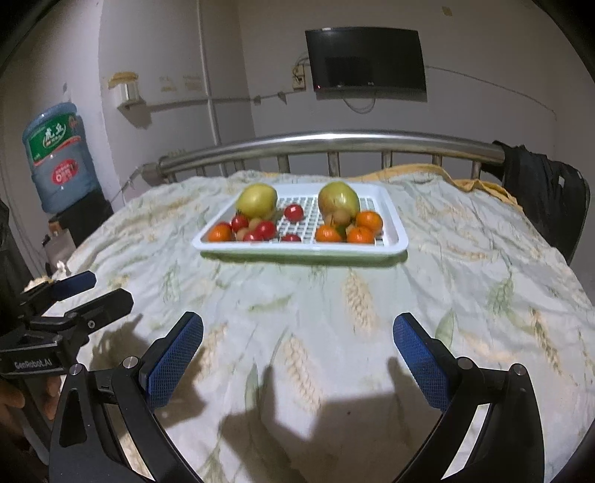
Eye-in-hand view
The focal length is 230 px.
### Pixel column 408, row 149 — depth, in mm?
489 millimetres

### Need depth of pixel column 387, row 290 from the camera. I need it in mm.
249 millimetres

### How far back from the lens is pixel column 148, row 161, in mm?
710 millimetres

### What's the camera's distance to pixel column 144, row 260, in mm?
353 millimetres

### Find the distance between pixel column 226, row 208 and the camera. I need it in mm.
426 millimetres

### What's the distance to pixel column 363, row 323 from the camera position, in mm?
217 millimetres

